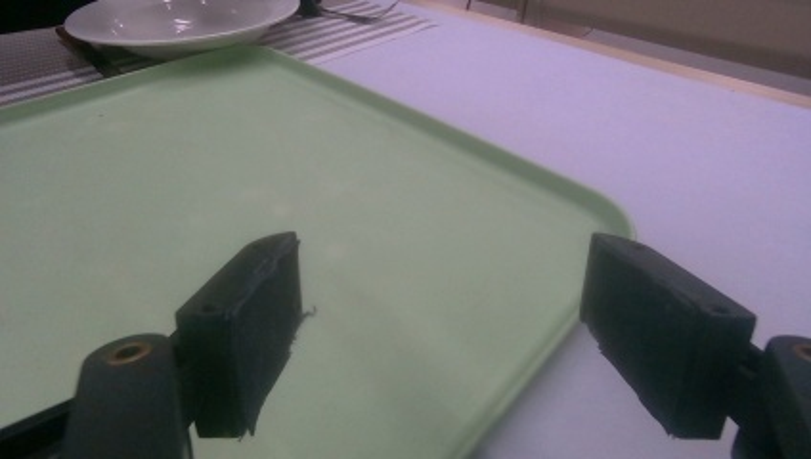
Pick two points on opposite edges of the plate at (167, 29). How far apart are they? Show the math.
True size ≈ 18.3 cm
Edge pixels: (67, 29), (264, 29)
Size in pixels = 264 - 67 = 197 px
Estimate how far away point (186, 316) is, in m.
0.063
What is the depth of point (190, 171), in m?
0.262
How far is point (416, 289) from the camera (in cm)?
19.9
